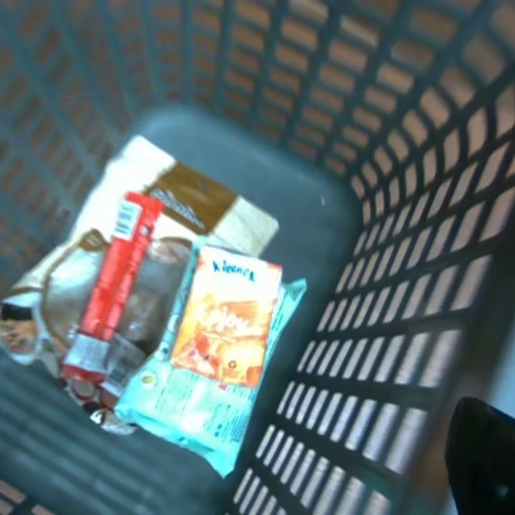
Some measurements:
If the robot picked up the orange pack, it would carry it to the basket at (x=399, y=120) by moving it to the right in the frame.
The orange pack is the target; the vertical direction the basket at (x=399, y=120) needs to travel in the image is down.
